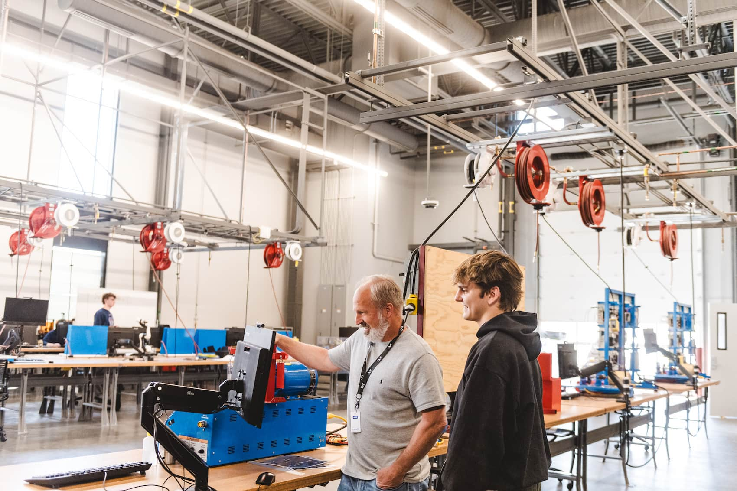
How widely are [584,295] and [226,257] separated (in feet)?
27.4

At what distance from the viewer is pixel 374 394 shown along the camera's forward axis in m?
2.57

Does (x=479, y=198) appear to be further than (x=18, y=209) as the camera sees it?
Yes

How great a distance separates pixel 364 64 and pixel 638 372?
5.96 metres

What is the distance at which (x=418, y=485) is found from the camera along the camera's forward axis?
2533 millimetres

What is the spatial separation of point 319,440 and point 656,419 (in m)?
9.27

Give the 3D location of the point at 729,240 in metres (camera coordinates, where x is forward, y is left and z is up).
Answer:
(13.25, -7.48, 0.11)

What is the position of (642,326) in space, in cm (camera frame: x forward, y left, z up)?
(1414, -606, -179)

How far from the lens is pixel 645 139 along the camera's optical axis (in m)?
14.5

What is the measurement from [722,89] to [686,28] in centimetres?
912

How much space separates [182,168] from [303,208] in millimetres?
2236

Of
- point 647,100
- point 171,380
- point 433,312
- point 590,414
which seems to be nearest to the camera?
point 433,312

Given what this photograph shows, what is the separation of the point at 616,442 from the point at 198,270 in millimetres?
9561

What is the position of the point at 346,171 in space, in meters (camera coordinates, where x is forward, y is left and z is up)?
(16.20, 0.57, 1.87)

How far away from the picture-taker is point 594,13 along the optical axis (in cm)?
812

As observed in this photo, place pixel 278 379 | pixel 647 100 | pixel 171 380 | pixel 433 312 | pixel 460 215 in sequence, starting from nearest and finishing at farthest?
1. pixel 278 379
2. pixel 433 312
3. pixel 171 380
4. pixel 647 100
5. pixel 460 215

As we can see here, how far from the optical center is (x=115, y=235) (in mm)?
12367

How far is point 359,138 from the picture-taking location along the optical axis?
15.9 m

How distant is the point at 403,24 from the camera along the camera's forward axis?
5.93 meters

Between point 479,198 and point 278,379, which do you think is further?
point 479,198

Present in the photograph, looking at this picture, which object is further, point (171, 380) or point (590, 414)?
point (171, 380)

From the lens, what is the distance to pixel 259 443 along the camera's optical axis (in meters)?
2.83

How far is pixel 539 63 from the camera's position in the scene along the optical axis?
3.72 m
